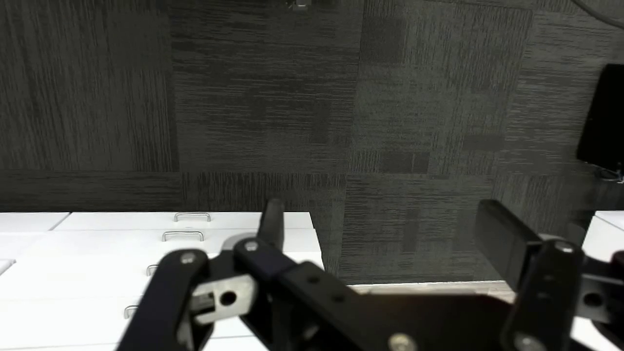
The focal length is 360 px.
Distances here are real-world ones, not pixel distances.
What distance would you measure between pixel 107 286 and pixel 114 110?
0.595m

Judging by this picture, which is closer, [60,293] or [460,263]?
[60,293]

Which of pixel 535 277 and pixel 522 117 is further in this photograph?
pixel 522 117

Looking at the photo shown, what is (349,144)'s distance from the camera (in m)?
1.339

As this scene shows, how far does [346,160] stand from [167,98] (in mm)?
660

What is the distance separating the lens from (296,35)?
1172 millimetres

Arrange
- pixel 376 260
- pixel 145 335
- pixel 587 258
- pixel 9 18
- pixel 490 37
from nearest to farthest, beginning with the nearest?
pixel 145 335 < pixel 587 258 < pixel 9 18 < pixel 490 37 < pixel 376 260

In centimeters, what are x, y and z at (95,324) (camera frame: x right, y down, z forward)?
(-44.5, 30.0, 72.9)

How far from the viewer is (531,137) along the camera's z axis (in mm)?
1455

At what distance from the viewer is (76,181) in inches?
48.51

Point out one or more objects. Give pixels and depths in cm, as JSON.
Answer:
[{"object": "carpet", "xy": [263, 97], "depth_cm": 122.6}]

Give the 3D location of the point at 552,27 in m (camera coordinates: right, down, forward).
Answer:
(0.869, -0.547, 1.305)

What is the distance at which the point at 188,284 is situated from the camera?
97mm

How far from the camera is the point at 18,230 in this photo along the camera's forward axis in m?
1.088

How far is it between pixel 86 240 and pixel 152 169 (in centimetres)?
31.2

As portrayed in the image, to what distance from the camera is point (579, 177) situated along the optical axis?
1.562 metres

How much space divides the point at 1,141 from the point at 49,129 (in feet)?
0.509

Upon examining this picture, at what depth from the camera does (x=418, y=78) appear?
1.290 m
